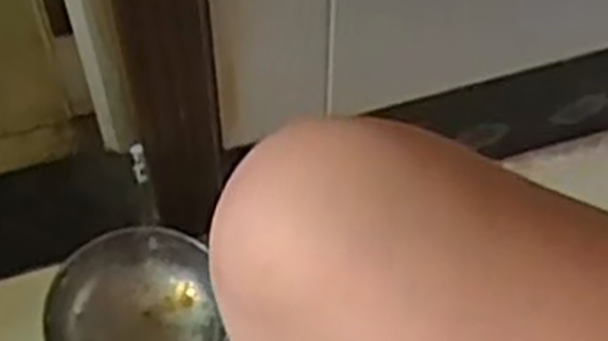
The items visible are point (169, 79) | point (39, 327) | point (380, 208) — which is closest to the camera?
point (380, 208)

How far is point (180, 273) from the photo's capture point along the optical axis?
0.826 meters

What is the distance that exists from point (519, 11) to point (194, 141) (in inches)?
10.89

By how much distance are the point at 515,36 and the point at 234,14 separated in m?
0.265

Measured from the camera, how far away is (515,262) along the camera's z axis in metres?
0.352

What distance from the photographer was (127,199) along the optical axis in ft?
3.050

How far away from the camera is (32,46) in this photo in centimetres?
96.5

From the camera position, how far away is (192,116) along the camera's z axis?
0.743 meters

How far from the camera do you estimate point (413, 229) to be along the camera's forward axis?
13.70 inches

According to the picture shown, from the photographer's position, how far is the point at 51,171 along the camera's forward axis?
3.034ft

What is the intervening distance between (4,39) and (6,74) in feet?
0.117

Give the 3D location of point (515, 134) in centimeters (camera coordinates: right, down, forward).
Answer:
(18.9, -3.2, 91.1)

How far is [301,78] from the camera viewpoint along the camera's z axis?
0.786 metres

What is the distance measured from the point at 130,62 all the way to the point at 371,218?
39.5cm

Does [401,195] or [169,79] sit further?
[169,79]

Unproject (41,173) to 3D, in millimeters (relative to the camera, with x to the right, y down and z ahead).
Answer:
(-242, 2, 924)

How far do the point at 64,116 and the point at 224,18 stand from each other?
31.7 cm

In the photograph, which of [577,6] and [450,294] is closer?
[450,294]

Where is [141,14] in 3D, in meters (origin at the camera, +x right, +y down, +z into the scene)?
(-0.106, -0.102, 0.663)

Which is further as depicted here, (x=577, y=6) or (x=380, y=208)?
(x=577, y=6)

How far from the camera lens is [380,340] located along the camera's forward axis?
0.363 metres

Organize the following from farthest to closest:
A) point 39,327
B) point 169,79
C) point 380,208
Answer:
point 39,327, point 169,79, point 380,208

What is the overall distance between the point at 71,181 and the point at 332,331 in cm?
60.4
